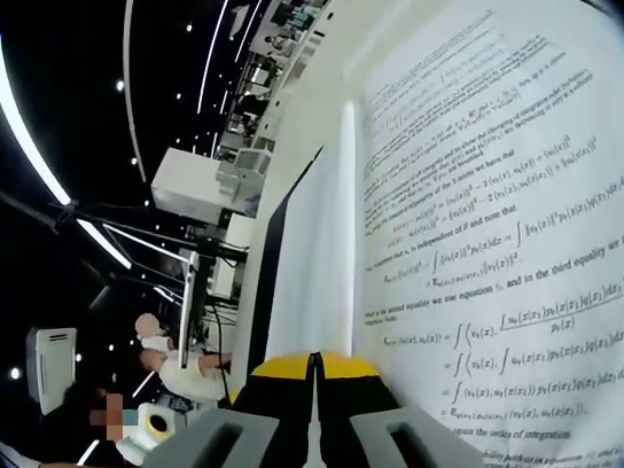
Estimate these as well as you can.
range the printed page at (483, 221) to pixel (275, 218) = 35 cm.
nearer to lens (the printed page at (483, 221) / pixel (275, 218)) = The printed page at (483, 221).
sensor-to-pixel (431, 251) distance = 8 cm.
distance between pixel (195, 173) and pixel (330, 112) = 449 cm.
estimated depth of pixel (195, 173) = 408 cm.
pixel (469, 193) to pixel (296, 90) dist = 85 cm.
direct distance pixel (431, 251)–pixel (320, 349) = 9 cm.
